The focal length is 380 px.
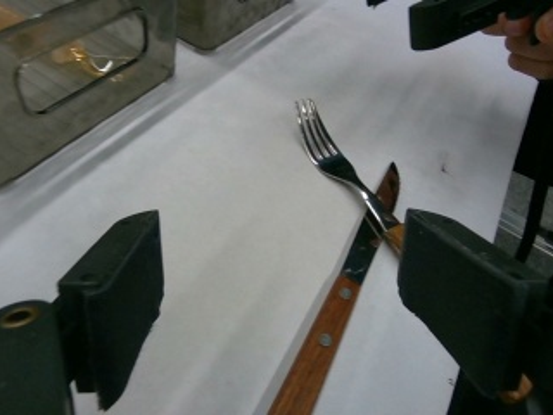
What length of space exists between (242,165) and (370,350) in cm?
12.7

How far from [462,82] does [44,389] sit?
398 mm

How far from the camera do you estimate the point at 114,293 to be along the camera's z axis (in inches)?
2.62

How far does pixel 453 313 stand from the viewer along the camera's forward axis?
0.084 meters

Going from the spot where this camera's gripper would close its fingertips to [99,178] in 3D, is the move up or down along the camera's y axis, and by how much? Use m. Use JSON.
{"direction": "up", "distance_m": 0.022}

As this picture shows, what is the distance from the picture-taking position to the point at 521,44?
0.239m

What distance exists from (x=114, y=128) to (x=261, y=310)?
0.470 ft

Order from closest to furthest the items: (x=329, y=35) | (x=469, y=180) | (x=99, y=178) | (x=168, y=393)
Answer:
1. (x=168, y=393)
2. (x=99, y=178)
3. (x=469, y=180)
4. (x=329, y=35)

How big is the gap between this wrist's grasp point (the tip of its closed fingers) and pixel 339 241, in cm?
11.0

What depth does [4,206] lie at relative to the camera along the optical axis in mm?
180

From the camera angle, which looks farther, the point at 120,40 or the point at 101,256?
the point at 120,40

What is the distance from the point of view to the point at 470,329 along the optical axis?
0.079 m

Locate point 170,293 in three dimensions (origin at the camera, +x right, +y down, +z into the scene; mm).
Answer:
(-51, 41, 176)

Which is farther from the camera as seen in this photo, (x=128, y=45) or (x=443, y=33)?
(x=128, y=45)

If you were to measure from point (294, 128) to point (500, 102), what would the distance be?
212 millimetres

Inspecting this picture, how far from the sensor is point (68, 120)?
19.8 centimetres

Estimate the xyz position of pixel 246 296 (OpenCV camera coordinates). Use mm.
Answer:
(-15, 44, 184)

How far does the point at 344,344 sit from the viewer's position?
0.182 m

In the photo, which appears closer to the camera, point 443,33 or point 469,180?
point 443,33

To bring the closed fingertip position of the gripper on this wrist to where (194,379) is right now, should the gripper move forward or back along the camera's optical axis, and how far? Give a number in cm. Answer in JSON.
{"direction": "forward", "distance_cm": 4.4}

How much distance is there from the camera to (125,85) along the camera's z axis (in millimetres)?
224

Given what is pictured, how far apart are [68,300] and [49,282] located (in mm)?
123

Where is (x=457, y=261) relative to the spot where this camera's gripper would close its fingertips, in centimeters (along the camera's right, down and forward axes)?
(3.6, 0.5, -3.1)

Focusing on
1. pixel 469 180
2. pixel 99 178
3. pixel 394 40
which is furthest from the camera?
pixel 394 40

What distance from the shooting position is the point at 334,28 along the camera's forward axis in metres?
0.364

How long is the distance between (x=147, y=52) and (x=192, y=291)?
150mm

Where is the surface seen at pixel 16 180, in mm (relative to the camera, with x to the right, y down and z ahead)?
(-139, -14, 189)
